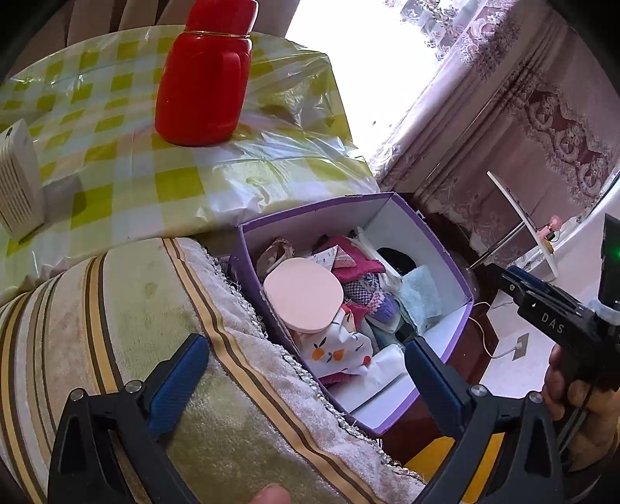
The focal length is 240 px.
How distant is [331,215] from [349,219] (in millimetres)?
61

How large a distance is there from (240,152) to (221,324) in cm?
27.2

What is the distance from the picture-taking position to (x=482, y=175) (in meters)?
1.24

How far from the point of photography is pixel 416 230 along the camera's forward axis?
394mm

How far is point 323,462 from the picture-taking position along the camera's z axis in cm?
8.1

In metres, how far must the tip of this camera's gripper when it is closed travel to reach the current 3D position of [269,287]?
0.09

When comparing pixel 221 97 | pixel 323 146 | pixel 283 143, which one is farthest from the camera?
pixel 323 146

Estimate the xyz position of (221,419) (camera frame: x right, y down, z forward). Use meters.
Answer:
(-0.035, 0.064, 0.081)

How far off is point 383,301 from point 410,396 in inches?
5.18

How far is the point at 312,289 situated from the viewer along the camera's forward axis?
0.24 meters

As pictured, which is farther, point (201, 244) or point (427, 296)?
point (427, 296)

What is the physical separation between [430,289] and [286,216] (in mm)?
285

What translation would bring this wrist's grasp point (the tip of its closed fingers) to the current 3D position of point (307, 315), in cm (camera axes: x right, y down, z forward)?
(0.1, 0.9, 8.3)

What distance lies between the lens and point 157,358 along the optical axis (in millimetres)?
89

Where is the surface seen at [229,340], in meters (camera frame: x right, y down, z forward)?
(-0.041, 0.039, 0.119)

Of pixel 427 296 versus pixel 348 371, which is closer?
pixel 348 371

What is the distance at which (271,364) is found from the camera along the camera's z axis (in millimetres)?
124

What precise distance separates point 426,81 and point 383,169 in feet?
1.81

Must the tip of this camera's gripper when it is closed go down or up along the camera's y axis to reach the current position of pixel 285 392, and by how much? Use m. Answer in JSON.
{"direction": "down", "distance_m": 0.030}

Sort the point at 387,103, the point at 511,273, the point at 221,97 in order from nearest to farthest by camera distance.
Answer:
the point at 511,273, the point at 221,97, the point at 387,103

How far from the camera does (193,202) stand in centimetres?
23.3

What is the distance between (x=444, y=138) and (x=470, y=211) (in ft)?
2.18

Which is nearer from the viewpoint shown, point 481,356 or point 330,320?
point 330,320

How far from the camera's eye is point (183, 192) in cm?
23.5

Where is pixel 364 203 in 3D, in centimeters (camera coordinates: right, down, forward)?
(9.1, -10.0, 35.9)

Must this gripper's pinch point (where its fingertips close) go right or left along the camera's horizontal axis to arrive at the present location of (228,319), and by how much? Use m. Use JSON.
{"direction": "left", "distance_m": 0.045}

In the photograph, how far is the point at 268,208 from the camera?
10.61 inches
